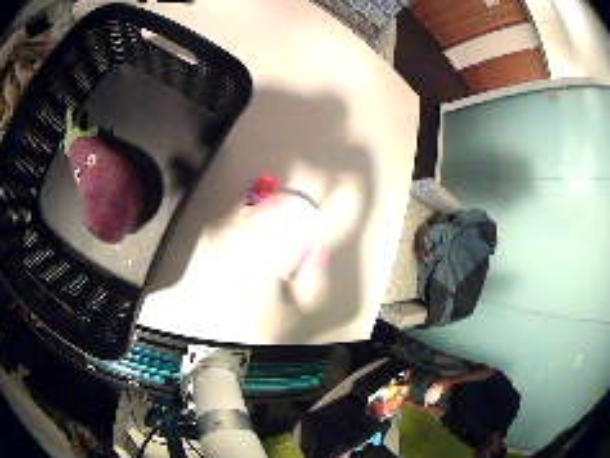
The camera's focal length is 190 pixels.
1. Quick check: how far is the spot at pixel (425,176) from the spot at pixel (317,217)?
A: 229.8 centimetres B: 135.3 centimetres C: 79.6 centimetres
A: 229.8 centimetres
2. i need the depth for the spot at pixel (425,176)
A: 200.1 centimetres B: 849.3 centimetres C: 1749.6 centimetres D: 412.3 centimetres
A: 200.1 centimetres
3. Between the spot at pixel (477,212) and the spot at pixel (135,191), which is at greater depth?
A: the spot at pixel (135,191) B: the spot at pixel (477,212)
B: the spot at pixel (477,212)
4. Could you estimate how far the spot at pixel (433,137) is from the camera?
A: 209.2 centimetres B: 449.3 centimetres C: 97.4 centimetres D: 45.3 centimetres
A: 209.2 centimetres
5. Need to know the nearer one: the spot at pixel (317,217) or the spot at pixel (297,178).
A: the spot at pixel (297,178) B: the spot at pixel (317,217)
B: the spot at pixel (317,217)
